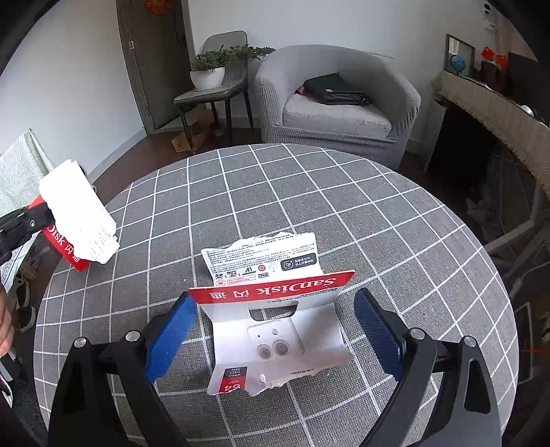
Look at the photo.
<question>distance from camera to the spot at (393,107) (inches)? A rough figure will do. Just the number.</question>
<answer>28</answer>
<question>Depth reading at the spot at (130,244) (inches)? A rough figure will do. Just the number.</question>
<answer>7</answer>
<question>the camera and the spot at (225,127) more than 35 inches apart? Yes or no?</question>
<answer>Yes</answer>
<question>Of the spot at (238,348) and the spot at (164,143), which one is farther from the camera?</question>
<answer>spot at (164,143)</answer>
<question>I need to know: is the spot at (312,124) over 60 inches from the camera? Yes or no?</question>
<answer>No</answer>
<question>depth from camera for the spot at (173,130)
(in inches) A rough figure will do. Just the number.</question>
<answer>72</answer>
